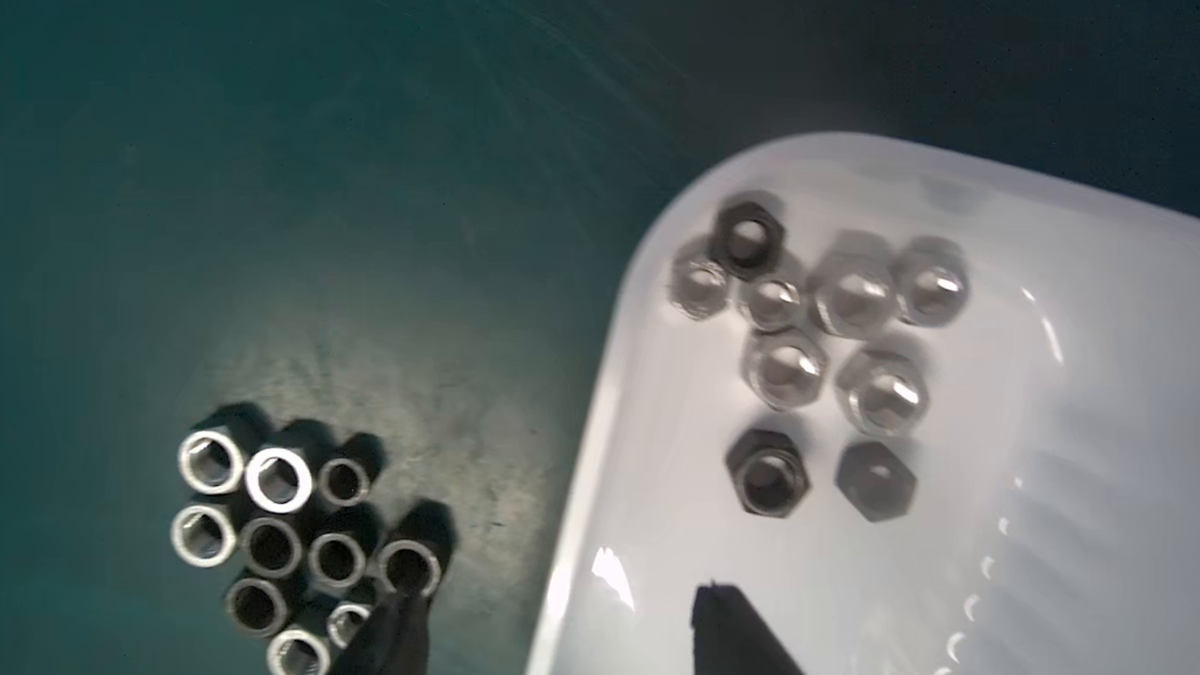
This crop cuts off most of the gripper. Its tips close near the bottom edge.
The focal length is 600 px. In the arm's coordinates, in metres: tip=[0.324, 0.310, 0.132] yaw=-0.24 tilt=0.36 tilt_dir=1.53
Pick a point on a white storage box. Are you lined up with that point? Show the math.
White storage box: at (1173, 435)
Spot straight below the gripper: (570, 424)
Offset right in the picture ≈ 0.174 m
Offset up in the picture ≈ 0.010 m
Picture right, in the arm's axes = (cos(yaw), sin(yaw)) = (cos(-0.24), sin(-0.24)) = (0.971, -0.238)
Picture up, in the arm's axes = (-sin(yaw), cos(yaw)) = (0.238, 0.971)
Move = offset right × picture right + offset up × picture up = 0.174 × (0.971, -0.238) + 0.010 × (0.238, 0.971) = (0.171, -0.032) m
Target = tip + move = (0.324, 0.310) + (0.171, -0.032) = (0.495, 0.278) m
Distance to move = √(0.171² + (-0.032)²) = 0.174 m
Lined up (within 0.02 m)? 0.174 ≥ 0.02, so no
